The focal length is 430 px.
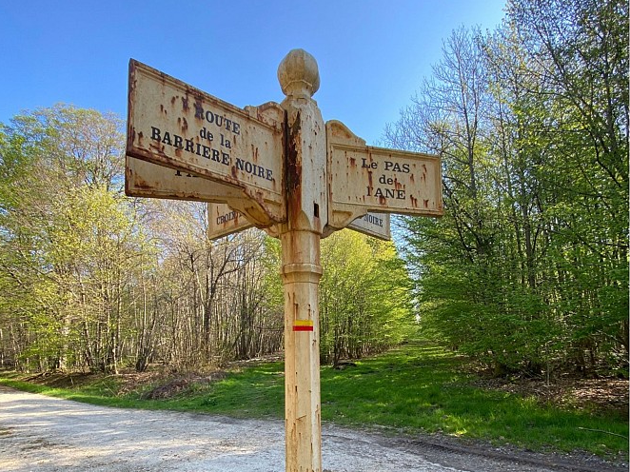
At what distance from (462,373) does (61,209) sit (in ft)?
50.2

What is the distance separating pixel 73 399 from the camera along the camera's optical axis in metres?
13.0

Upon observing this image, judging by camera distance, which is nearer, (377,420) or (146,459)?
(146,459)

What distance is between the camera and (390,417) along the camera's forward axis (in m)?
7.87

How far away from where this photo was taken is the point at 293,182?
2058mm

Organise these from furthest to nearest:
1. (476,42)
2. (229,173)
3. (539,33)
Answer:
(476,42)
(539,33)
(229,173)

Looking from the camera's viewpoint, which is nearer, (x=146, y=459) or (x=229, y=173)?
(x=229, y=173)

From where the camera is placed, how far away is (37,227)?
16707 millimetres

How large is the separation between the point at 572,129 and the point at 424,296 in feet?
16.6

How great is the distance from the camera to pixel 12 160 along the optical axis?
18892 mm

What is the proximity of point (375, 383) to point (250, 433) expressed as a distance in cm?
528

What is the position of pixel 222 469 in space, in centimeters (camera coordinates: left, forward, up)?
(106, 491, -266)

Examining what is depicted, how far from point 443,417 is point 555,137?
17.8 feet

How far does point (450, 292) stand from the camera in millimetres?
10199

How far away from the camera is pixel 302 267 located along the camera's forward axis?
81.2 inches

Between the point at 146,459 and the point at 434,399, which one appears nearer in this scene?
the point at 146,459

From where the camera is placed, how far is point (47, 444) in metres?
6.61

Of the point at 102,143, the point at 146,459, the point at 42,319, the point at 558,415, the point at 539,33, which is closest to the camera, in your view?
the point at 146,459

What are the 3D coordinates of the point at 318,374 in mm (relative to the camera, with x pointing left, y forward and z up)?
(-16, 2045, -657)

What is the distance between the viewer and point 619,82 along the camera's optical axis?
6990mm

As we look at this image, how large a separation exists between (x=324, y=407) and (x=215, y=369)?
7889mm

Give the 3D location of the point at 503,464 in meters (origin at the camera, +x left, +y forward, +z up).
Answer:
(-2.25, 5.14, -2.73)

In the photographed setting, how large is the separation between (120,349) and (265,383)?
8760mm
